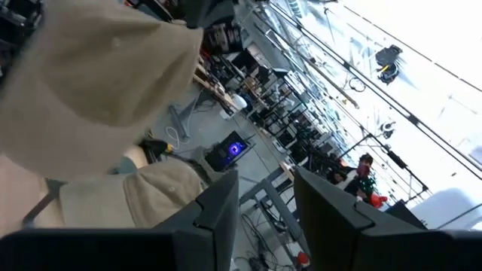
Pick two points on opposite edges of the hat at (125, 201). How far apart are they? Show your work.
Actual size ≈ 20.8 cm
Edges: (63, 217), (200, 183)
Size in the image = √((200 - 63)² + (217 - 183)²) = 141 px
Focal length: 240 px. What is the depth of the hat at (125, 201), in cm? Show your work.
Depth = focal length · actual size / size in the image = 240 · 20.8 / 141 = 35.4 cm
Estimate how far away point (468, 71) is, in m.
2.999
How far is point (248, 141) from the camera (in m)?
2.931
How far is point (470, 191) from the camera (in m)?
2.688
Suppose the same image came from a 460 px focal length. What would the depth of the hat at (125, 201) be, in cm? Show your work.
Depth = focal length · actual size / size in the image = 460 · 20.8 / 141 = 67.9 cm
